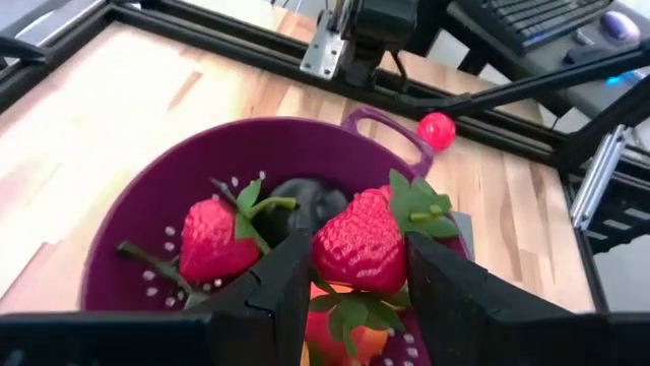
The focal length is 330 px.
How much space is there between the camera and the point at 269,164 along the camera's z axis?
0.183 m

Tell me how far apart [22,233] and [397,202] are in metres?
0.353

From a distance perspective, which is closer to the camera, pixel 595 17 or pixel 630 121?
pixel 630 121

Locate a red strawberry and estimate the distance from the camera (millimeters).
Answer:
[212, 241], 133 millimeters

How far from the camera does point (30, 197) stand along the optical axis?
0.322 meters

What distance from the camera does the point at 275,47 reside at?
521 millimetres

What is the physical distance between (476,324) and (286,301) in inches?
1.48

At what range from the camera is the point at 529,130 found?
0.550m

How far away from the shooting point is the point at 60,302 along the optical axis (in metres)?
0.280

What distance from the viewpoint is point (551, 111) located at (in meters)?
0.589

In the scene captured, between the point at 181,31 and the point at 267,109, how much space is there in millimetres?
180

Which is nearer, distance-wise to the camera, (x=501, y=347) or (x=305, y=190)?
(x=501, y=347)

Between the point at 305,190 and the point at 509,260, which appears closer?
the point at 305,190

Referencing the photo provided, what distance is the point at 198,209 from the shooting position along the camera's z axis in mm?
136

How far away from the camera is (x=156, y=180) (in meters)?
0.148

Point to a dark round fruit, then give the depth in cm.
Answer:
(304, 199), 16.0 cm

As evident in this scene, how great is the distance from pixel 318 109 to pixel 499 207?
11.64 inches

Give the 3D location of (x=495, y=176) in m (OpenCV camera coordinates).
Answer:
(0.256, -0.015, 0.500)

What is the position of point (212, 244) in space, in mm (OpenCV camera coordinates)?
(-47, 24, 134)
